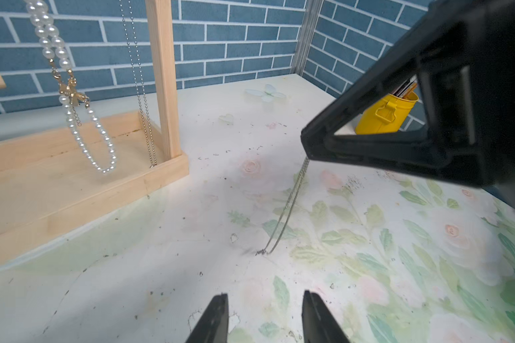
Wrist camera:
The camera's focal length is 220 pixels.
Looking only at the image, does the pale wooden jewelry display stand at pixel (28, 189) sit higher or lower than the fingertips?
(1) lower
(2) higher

2

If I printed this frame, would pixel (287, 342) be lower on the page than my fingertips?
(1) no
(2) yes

2

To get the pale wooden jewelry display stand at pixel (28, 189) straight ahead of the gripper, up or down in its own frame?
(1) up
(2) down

2

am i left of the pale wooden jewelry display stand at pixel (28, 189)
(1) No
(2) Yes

1

